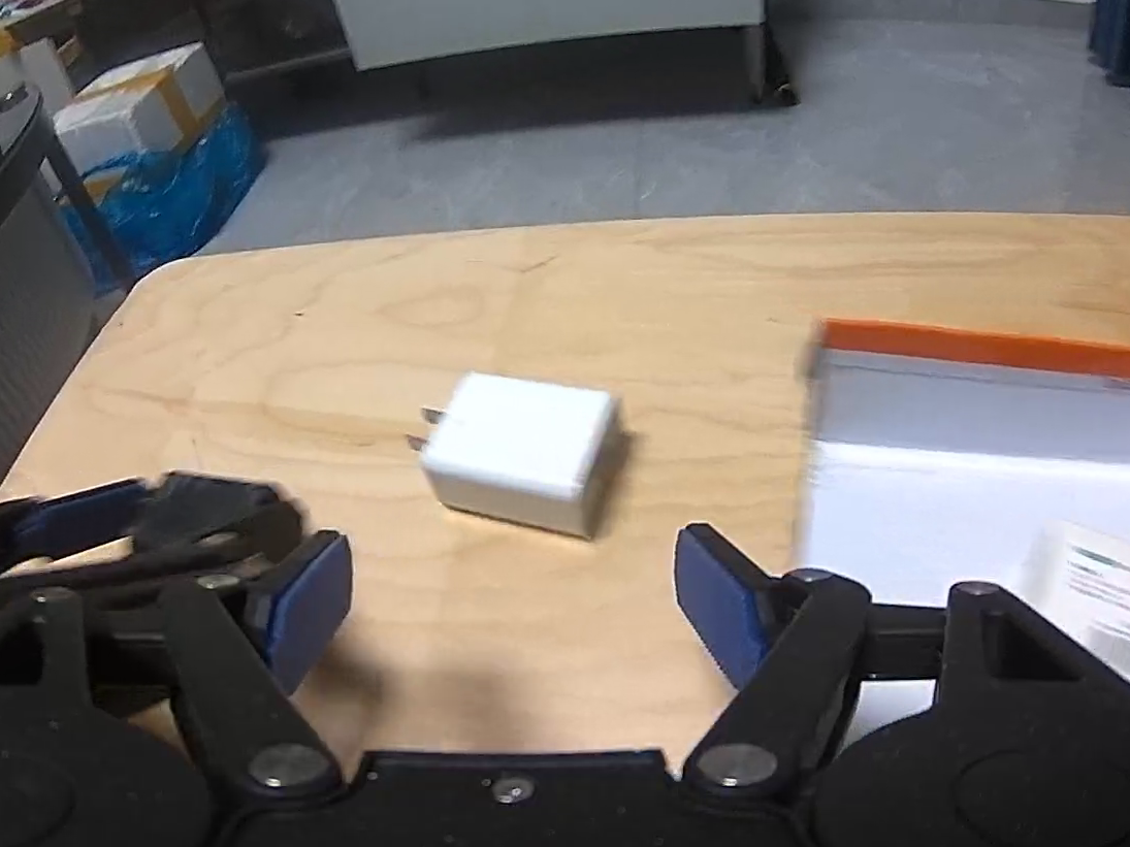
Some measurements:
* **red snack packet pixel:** No red snack packet in view
* **pixel of the orange-edged white box:** (1025, 430)
* **white plug adapter position in the image:** (519, 453)
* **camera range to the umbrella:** Not in the image
